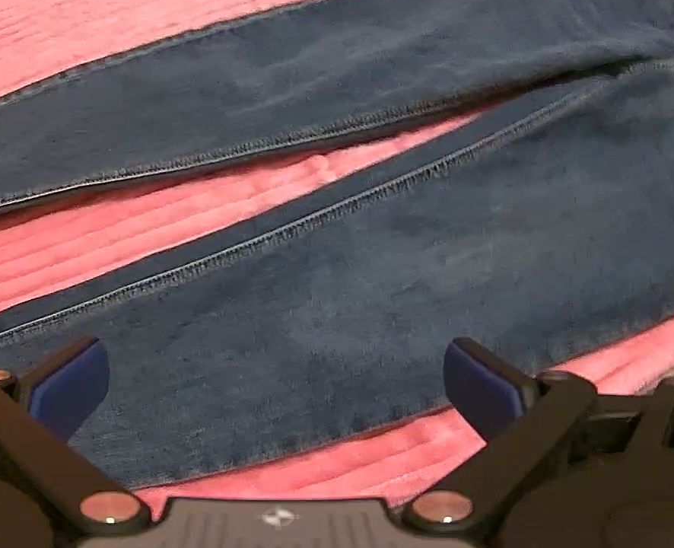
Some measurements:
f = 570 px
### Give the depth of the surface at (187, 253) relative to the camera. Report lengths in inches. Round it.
around 16 in

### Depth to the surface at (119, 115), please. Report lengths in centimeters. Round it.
around 45 cm

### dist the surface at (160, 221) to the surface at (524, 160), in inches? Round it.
around 12 in

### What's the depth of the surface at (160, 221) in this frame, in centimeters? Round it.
around 42 cm

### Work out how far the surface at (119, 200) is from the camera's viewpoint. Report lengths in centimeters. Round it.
around 43 cm

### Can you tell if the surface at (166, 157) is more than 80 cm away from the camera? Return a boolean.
false

